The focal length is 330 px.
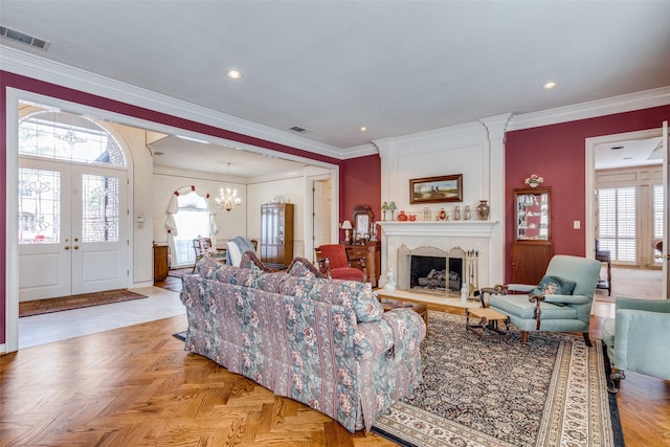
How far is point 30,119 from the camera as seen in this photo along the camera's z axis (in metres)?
5.39

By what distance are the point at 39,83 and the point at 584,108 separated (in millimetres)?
6592

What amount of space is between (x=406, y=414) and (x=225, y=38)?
3353 millimetres

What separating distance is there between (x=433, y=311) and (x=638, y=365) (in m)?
2.55

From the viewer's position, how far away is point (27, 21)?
2707 millimetres

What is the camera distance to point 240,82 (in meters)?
3.85

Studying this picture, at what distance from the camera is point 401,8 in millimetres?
2533

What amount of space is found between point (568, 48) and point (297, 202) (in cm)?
749

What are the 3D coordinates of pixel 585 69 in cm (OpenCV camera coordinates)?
(267, -164, 351)

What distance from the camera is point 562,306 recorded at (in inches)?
137

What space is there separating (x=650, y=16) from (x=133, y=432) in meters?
4.77

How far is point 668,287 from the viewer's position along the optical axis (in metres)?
3.51

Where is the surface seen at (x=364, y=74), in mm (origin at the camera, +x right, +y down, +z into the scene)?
(331, -1647, 3652)

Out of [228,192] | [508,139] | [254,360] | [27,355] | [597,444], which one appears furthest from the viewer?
[228,192]

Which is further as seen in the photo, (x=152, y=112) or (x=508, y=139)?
(x=508, y=139)

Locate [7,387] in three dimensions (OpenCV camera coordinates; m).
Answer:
(-2.54, 1.28, 2.56)

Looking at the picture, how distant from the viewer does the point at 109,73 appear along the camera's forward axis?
11.8ft

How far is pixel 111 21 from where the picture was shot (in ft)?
8.84

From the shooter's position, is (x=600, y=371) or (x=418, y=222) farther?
(x=418, y=222)

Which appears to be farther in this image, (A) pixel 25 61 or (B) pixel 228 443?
(A) pixel 25 61

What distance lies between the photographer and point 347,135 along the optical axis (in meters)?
6.12

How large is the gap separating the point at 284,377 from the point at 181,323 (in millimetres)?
2444

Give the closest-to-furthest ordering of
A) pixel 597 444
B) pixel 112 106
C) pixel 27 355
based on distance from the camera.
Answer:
pixel 597 444 < pixel 27 355 < pixel 112 106
